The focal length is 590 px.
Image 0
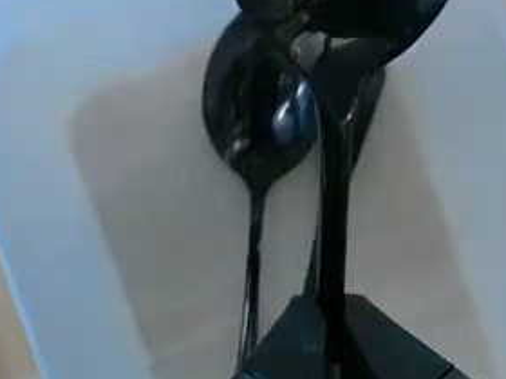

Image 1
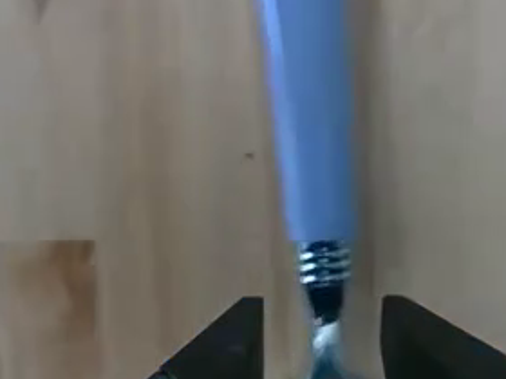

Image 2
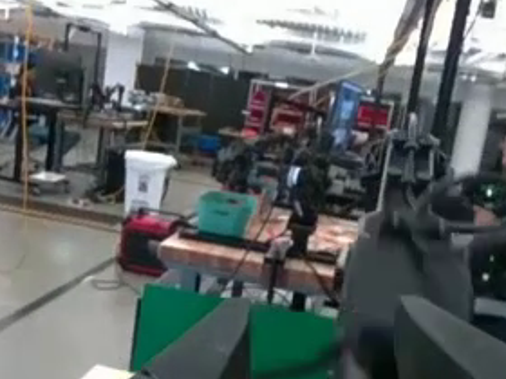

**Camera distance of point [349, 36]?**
approx. 5294 mm

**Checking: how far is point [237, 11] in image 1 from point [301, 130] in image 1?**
approx. 27 mm

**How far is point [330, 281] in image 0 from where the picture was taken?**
approx. 101 mm

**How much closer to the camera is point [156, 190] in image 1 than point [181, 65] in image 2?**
5516 mm

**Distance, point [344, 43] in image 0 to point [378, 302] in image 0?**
approx. 122 mm

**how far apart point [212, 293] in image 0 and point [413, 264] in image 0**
approx. 68 mm

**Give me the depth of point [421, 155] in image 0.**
approx. 198 mm

